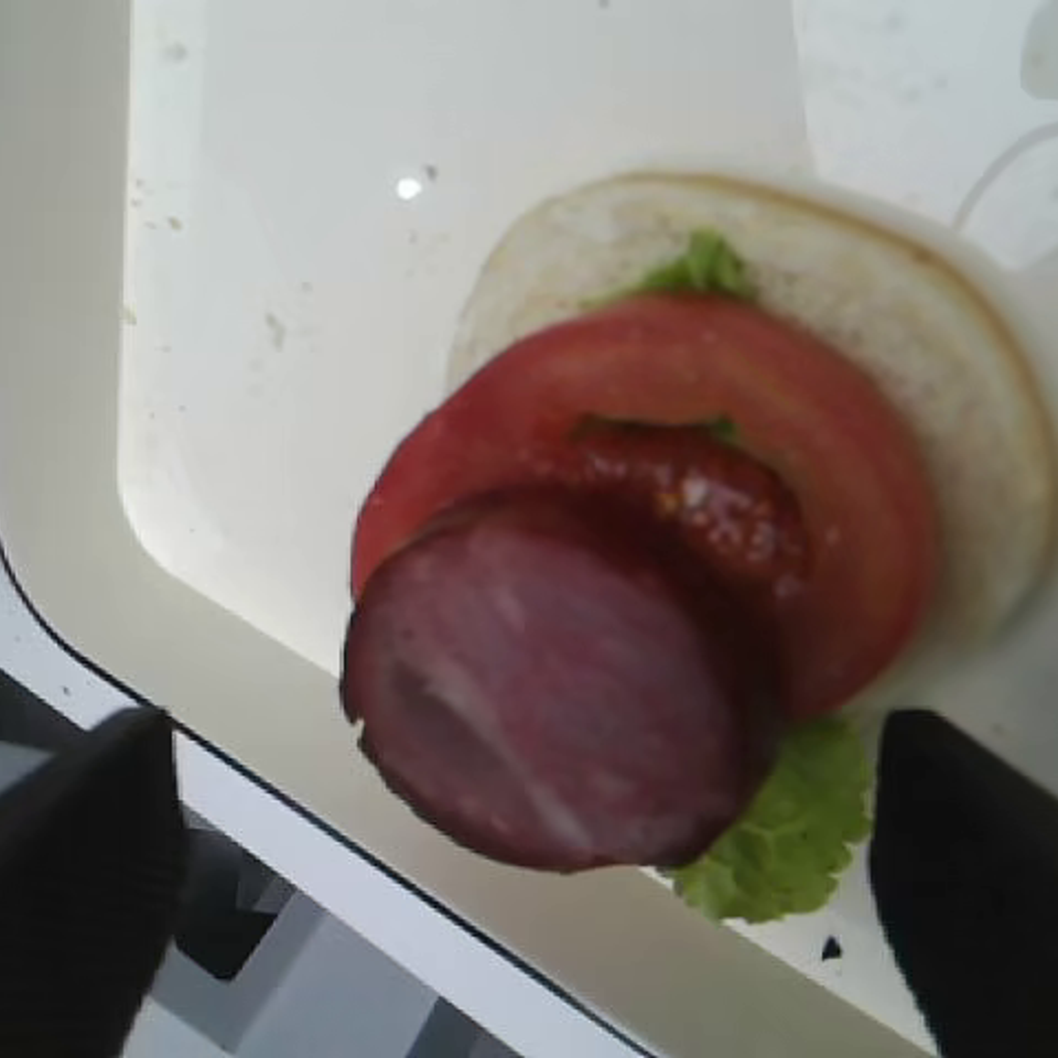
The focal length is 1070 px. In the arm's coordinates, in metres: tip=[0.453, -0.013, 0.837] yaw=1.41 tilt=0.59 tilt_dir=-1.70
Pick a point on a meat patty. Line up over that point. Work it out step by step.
Meat patty: pixel (547, 702)
Going straight down, the gripper lands at: (602, 721)
Error right in the image ≈ -0.007 m
Error up in the image ≈ 0.001 m
Image right, in the arm's axes = (cos(yaw), sin(yaw)) = (cos(1.41), sin(1.41)) = (0.160, 0.987)
Image up, in the arm's axes = (-sin(yaw), cos(yaw)) = (-0.987, 0.160)
Move = error right × image right + error up × image up = -0.007 × (0.160, 0.987) + 0.001 × (-0.987, 0.160) = (-0.002, -0.007) m
New position = tip + move = (0.453, -0.013) + (-0.002, -0.007) = (0.451, -0.020) m
Distance to move = √((-0.002)² + (-0.007)²) = 0.007 m
Lined up to begin with (within 0.02 m)? 0.007 < 0.02, so yes
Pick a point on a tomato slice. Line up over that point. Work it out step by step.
Tomato slice: pixel (825, 474)
Going straight down, the gripper lands at: (602, 721)
Error right in the image ≈ 0.019 m
Error up in the image ≈ 0.032 m
Image right, in the arm's axes = (cos(yaw), sin(yaw)) = (cos(1.41), sin(1.41)) = (0.160, 0.987)
Image up, in the arm's axes = (-sin(yaw), cos(yaw)) = (-0.987, 0.160)
Move = error right × image right + error up × image up = 0.019 × (0.160, 0.987) + 0.032 × (-0.987, 0.160) = (-0.029, 0.024) m
New position = tip + move = (0.453, -0.013) + (-0.029, 0.024) = (0.424, 0.011) m
Distance to move = √((-0.029)² + 0.024²) = 0.038 m
Lined up to begin with (within 0.02 m)? 0.038 ≥ 0.02, so no
